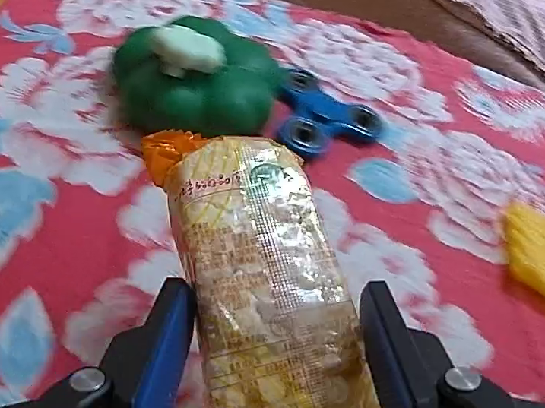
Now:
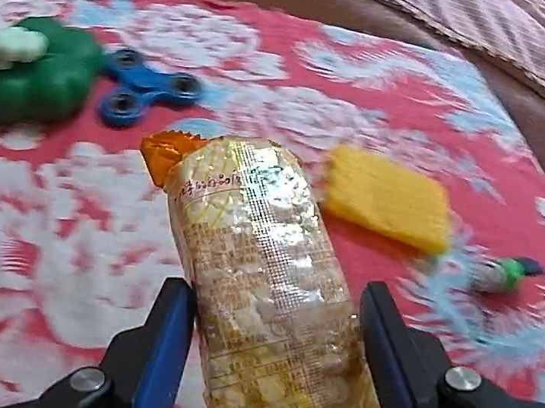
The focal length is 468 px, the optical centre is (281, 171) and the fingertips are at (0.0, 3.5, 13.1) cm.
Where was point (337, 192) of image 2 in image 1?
[522, 255]
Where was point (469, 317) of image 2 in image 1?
out of view
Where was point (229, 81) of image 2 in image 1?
[402, 119]
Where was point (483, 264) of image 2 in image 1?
out of view
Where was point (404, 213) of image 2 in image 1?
out of view
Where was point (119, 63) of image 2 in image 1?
[294, 85]
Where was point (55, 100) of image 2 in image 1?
[237, 121]
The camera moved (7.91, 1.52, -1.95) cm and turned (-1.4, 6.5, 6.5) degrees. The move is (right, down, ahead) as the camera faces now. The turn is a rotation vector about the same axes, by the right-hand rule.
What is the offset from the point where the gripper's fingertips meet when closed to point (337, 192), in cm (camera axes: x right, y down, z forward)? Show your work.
In image 1: (522, 255)
Lens distortion: too large to triangulate
Depth ≈ 26.5 cm
Right of the camera = (x − centre x) × depth / focal length = (337 − 281) × 26.5 / 468 = 3.2 cm
Down from the camera = (y − centre y) × depth / focal length = (192 − 171) × 26.5 / 468 = 1.2 cm
Offset = (right, down, depth) − fingertips = (3.2, 1.2, 26.5) − (0.0, 3.5, 13.1) = (3.2, -2.3, 13.4) cm
Would closing now pinch that exact spot? no
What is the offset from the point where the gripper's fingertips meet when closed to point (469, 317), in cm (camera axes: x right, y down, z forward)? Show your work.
In image 1: out of view, so can't triangulate
Depth ≈ 24.8 cm
Right of the camera ≈ 10.9 cm
Down from the camera ≈ 8.5 cm
Offset = (right, down, depth) − fingertips = (10.9, 8.5, 24.8) − (0.0, 3.5, 13.1) = (10.9, 5.0, 11.7) cm
Would closing now pinch that exact spot? no
